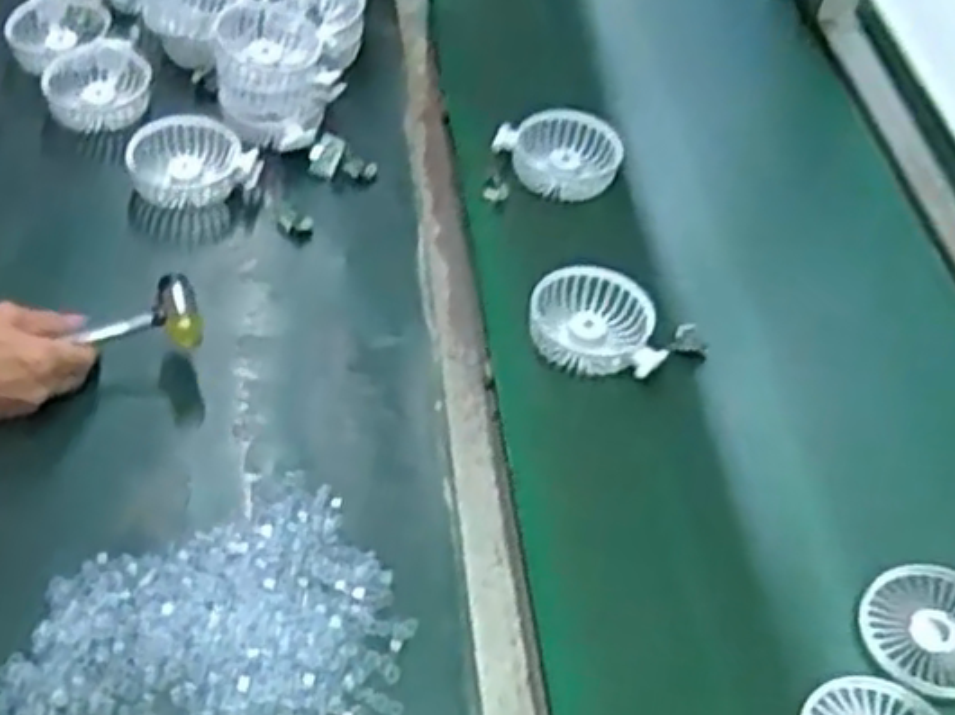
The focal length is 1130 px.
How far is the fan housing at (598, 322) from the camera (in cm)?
86.0
